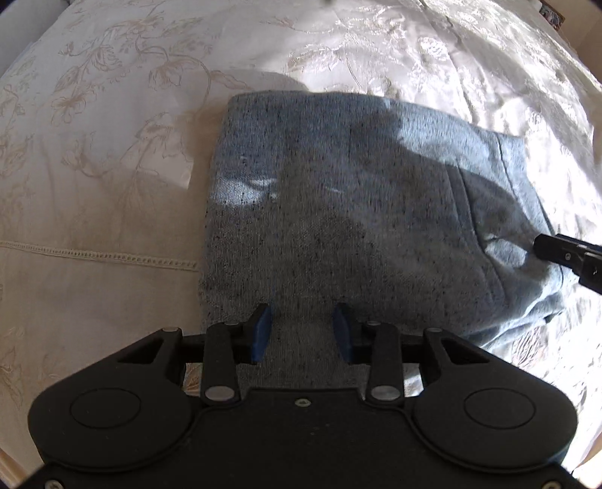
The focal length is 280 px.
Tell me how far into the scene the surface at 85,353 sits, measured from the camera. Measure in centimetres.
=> Approx. 16.5 centimetres
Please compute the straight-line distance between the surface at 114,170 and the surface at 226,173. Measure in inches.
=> Approx. 5.3 inches
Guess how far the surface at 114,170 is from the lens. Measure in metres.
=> Approx. 0.213 metres
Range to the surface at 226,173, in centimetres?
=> Approx. 17.9 centimetres
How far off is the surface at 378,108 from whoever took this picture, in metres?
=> Approx. 0.202 metres
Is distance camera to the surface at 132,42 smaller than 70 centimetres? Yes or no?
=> Yes
